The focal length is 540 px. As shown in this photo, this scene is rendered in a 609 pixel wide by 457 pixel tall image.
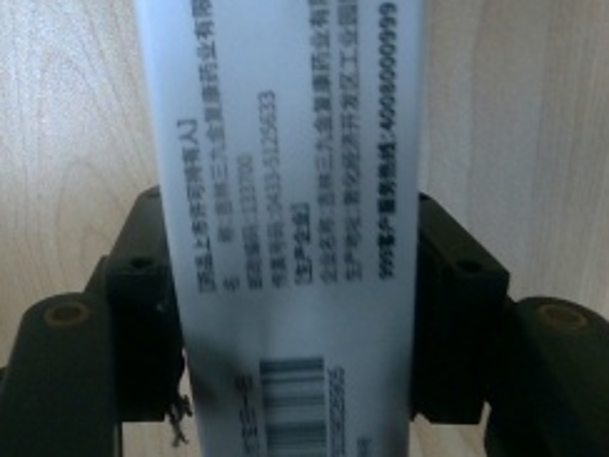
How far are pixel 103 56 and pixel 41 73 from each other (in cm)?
1.7

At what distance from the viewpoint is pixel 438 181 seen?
6.37 inches

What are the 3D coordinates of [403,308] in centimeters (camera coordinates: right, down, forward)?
(1.3, 1.0, 7.5)

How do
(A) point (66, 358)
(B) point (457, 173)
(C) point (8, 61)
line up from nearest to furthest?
(A) point (66, 358) < (C) point (8, 61) < (B) point (457, 173)

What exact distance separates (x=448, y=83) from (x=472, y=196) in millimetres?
34

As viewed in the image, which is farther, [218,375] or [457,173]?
[457,173]

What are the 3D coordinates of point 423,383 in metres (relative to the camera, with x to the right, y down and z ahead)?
(0.017, 0.023, 0.085)

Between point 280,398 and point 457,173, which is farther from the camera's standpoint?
point 457,173

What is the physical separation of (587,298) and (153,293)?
156 millimetres

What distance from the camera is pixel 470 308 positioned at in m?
0.080

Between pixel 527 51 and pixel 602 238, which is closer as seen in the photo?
pixel 527 51

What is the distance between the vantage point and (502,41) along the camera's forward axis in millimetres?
147

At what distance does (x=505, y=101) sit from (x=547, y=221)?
41mm

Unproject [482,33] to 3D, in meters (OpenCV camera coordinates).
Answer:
(0.046, -0.051, 0.146)

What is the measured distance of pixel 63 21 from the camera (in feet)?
0.421

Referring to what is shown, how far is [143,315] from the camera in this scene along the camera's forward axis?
0.251ft

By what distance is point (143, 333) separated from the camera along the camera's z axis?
77mm

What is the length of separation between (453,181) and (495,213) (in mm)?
17

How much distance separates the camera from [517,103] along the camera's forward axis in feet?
0.509

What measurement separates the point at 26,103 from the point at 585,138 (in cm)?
15.4

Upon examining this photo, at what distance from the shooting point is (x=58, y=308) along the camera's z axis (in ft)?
0.232

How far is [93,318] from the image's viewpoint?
6.9 cm

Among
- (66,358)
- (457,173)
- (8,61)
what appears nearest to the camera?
(66,358)
